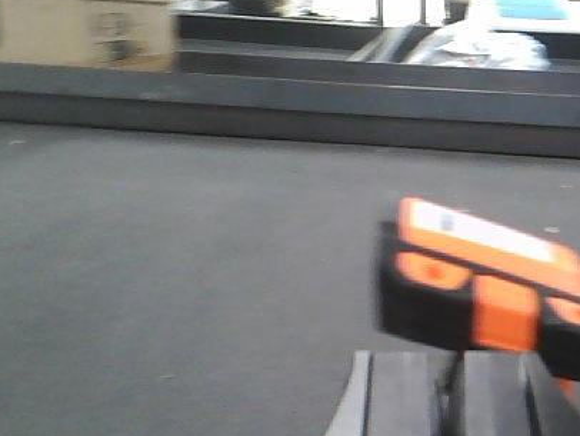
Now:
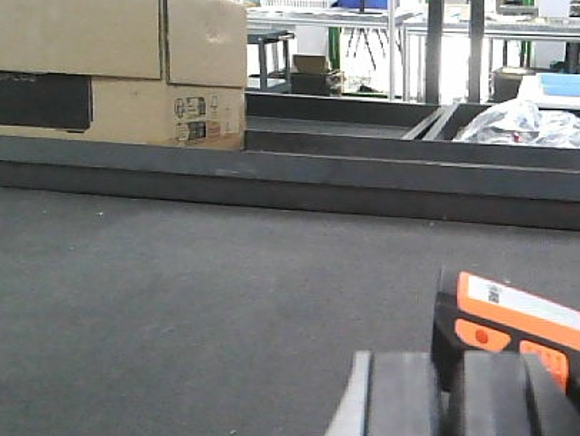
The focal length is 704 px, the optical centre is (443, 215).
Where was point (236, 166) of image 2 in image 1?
[164, 89]
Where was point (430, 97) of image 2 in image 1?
[377, 19]
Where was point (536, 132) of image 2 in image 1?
[490, 54]
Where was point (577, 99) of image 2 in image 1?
[531, 21]
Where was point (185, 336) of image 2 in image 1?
[111, 274]
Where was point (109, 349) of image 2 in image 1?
[25, 290]
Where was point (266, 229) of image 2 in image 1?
[202, 157]
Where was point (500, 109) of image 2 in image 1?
[450, 31]
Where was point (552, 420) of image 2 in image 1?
on the gripper
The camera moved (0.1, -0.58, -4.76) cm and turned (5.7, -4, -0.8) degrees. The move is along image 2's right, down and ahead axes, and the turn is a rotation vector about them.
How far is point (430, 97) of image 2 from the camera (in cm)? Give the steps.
Same point in image 1: (377, 19)
Lens distortion: small
Without the rotation = (377, 19) rotated by (-5.7, 4, 0.8) degrees = (429, 93)
Parallax in y = 93 − 97 = -4 px, too small to triangulate
Estimated depth ≈ 195.3 cm
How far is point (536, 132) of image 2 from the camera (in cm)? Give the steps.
Same point in image 1: (490, 54)
Lens distortion: small
Without the rotation = (490, 54) rotated by (-5.7, 4, 0.8) degrees = (540, 126)
Parallax in y = 126 − 132 = -6 px, too small to triangulate
Estimated depth ≈ 162.2 cm
